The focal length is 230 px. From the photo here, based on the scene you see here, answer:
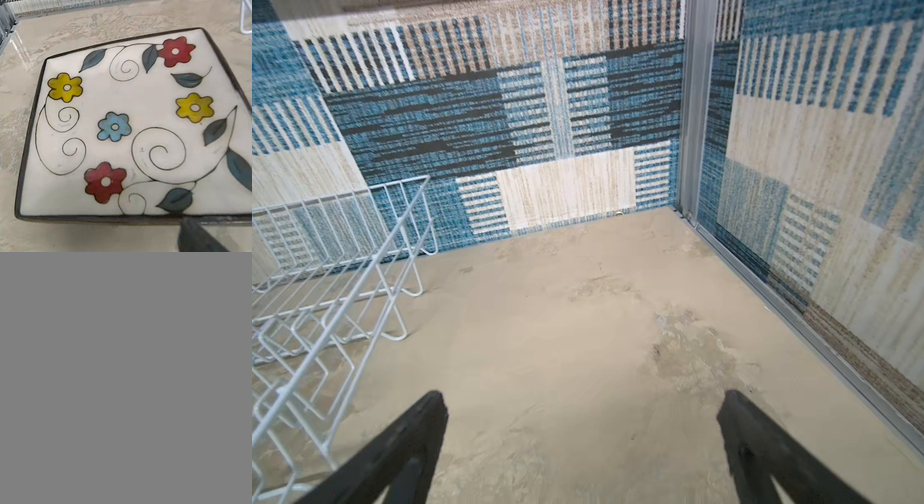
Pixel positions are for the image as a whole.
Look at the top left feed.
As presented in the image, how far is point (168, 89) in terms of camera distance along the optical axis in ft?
0.90

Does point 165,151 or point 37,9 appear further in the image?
point 37,9

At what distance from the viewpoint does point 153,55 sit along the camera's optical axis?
0.30 meters

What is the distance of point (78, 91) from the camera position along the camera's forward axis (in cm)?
28.3

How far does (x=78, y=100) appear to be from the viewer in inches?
10.84

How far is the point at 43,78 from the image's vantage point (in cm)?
29.1

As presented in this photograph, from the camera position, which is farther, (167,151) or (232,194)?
(167,151)

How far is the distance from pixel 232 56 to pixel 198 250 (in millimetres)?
289

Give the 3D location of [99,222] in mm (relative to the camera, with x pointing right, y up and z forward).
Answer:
(-23, -71, 195)

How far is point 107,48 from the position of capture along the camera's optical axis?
0.31 metres

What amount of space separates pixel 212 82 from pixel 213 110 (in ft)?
0.10

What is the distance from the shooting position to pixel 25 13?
485 millimetres

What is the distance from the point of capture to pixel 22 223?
0.775 feet

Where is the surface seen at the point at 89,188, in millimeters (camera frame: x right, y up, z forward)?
(-35, -51, 213)

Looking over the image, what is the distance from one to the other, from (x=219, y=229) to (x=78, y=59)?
22.8cm

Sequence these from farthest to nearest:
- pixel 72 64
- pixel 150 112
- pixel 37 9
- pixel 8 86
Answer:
pixel 37 9 > pixel 8 86 > pixel 72 64 > pixel 150 112

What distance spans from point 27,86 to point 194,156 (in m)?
0.26

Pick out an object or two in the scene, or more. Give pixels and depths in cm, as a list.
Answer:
- square plates [139,132]: 24.7 cm
